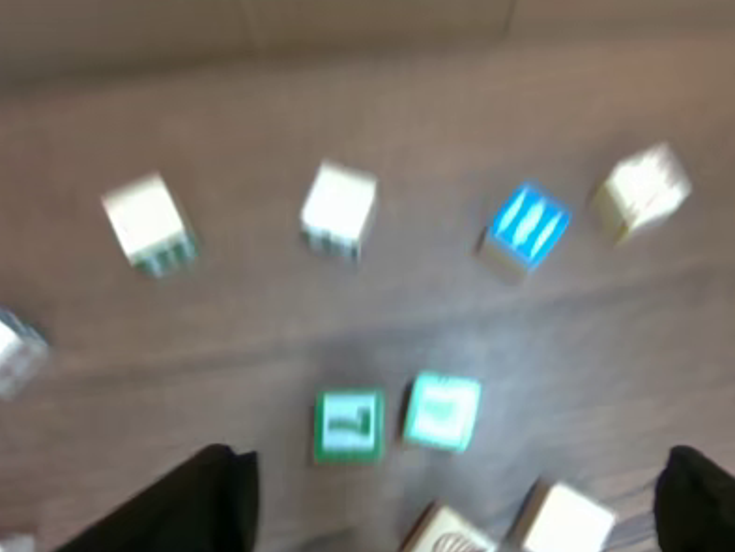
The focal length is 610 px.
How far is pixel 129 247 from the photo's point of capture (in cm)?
29.7

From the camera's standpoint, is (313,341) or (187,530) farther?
(313,341)

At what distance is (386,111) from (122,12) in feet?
0.471

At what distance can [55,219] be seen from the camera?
0.335m

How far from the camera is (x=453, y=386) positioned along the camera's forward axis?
0.271 metres

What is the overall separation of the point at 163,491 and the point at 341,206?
22.7 cm

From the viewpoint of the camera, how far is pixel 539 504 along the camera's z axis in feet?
0.868

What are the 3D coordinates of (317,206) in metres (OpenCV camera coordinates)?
(-0.023, -0.034, 0.298)

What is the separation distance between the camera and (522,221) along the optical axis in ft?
0.954

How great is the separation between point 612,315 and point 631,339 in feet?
0.051

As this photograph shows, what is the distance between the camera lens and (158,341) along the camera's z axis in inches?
12.40

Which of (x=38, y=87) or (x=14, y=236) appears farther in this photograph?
(x=38, y=87)

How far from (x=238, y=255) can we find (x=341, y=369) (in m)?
0.081

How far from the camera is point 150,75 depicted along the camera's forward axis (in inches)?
14.04

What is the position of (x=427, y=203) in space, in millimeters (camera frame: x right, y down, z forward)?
(33, -40, 328)

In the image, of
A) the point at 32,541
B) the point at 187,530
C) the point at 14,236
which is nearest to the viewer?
the point at 187,530

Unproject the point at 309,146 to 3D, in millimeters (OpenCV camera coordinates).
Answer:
(-31, -71, 340)

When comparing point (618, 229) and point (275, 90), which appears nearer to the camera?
point (618, 229)

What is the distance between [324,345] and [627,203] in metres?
0.168

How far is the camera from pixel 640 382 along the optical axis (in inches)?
11.68

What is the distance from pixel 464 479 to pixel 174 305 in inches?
6.62

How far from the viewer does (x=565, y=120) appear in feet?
1.109

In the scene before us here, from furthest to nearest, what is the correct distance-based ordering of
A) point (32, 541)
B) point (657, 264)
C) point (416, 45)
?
point (416, 45) → point (657, 264) → point (32, 541)
